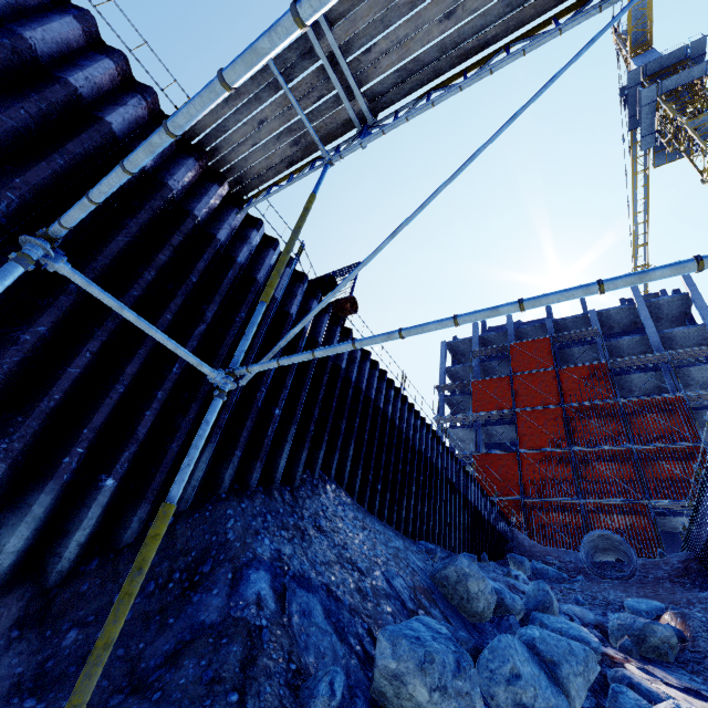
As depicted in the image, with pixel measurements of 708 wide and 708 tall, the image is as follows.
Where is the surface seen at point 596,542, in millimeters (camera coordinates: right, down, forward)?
(12293, 9549, 17922)

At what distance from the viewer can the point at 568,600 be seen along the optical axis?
1292 cm

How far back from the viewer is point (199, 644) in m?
3.25

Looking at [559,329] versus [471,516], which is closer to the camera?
[471,516]

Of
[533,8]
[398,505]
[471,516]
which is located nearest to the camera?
[533,8]

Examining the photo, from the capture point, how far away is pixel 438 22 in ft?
14.3

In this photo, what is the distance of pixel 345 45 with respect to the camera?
15.4 feet

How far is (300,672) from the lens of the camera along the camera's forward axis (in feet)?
10.9

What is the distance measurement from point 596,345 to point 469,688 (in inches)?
1559

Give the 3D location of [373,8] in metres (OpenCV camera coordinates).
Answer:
(0.24, -4.23, 4.33)

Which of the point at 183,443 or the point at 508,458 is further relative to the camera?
the point at 508,458

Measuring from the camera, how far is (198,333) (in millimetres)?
5402

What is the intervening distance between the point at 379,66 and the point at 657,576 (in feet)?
71.1

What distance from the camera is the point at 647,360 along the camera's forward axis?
30328 mm

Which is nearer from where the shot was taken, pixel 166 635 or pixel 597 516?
pixel 166 635

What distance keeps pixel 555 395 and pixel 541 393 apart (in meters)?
1.18

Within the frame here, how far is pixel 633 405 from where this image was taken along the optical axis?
92.2ft

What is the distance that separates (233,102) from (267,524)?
252 inches

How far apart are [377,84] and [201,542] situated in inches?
258

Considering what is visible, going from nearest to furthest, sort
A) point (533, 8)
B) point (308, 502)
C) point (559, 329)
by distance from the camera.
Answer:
point (533, 8) < point (308, 502) < point (559, 329)

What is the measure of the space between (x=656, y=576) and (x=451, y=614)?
1574 centimetres

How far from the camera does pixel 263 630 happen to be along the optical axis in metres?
3.55

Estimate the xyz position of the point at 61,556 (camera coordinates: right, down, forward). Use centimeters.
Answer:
(-297, 206, 359)
